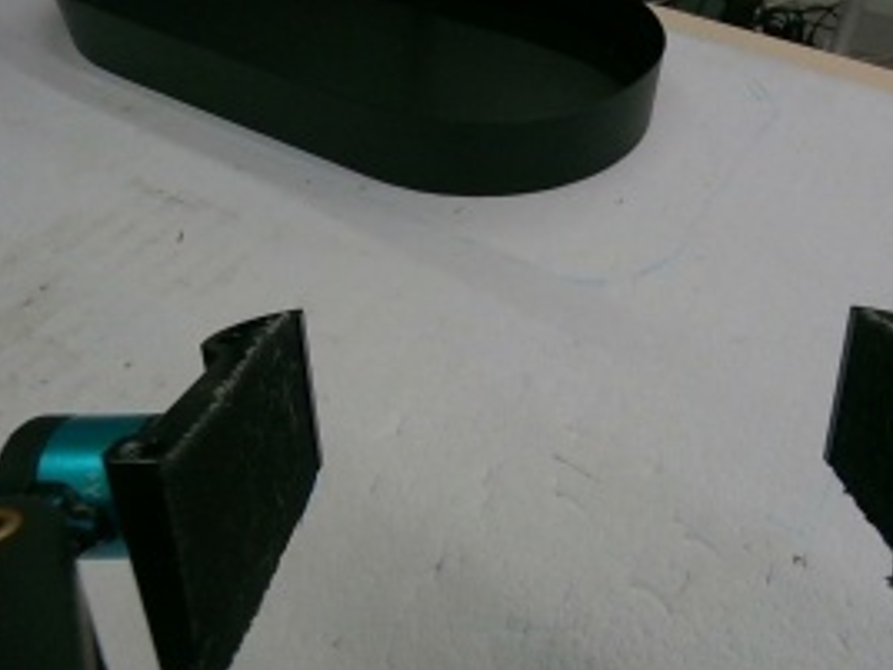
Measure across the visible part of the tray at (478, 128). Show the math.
Real size ≈ 20.0 cm
Edge pixels: (168, 95), (654, 95)
Size in pixels = 654 - 168 = 486 px
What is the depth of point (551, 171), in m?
0.264
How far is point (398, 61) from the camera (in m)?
0.335
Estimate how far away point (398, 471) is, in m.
0.185
